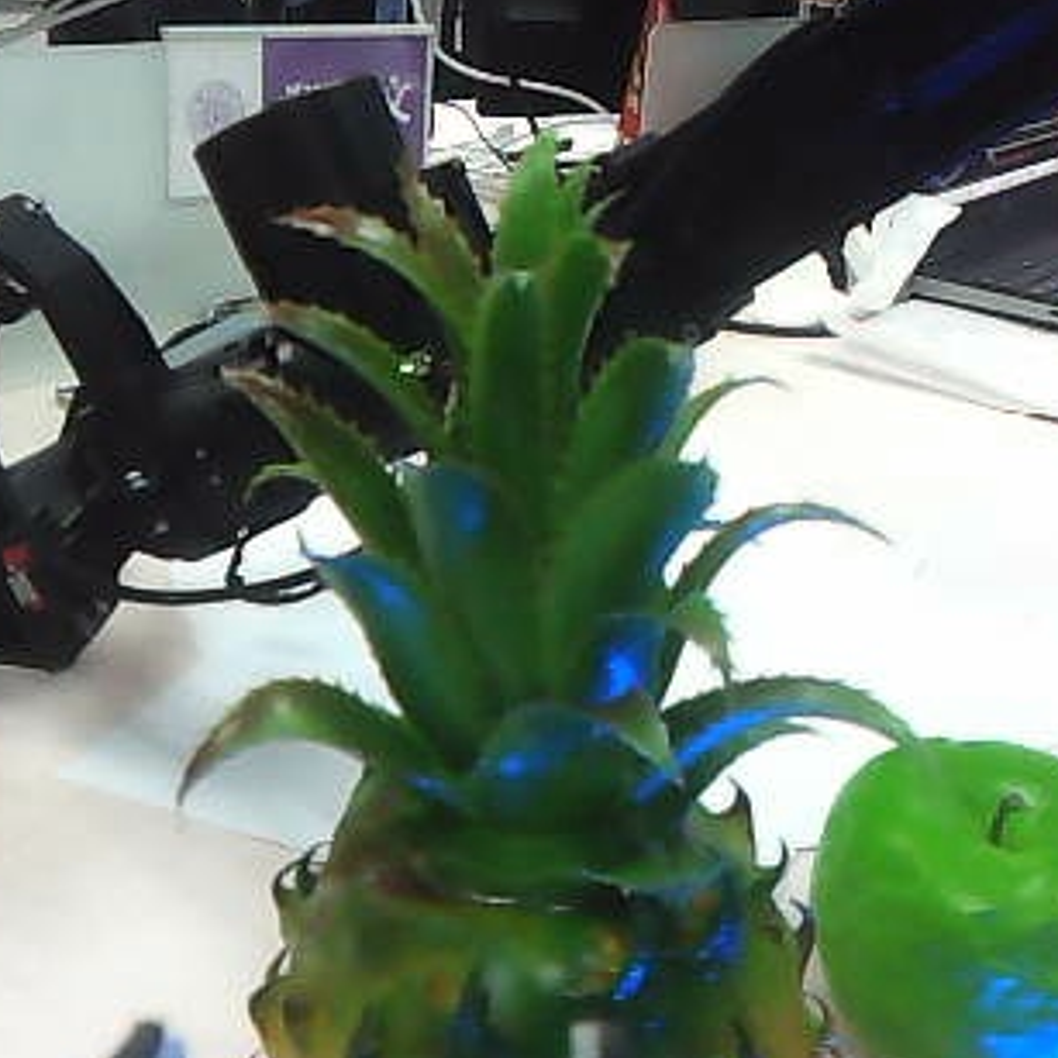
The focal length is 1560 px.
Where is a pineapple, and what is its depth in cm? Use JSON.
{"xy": [525, 877], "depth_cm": 22.4}
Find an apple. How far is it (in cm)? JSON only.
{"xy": [987, 887], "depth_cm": 33.5}
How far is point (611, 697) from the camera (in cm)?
21.6
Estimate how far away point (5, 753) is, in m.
0.47
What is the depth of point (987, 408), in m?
0.83
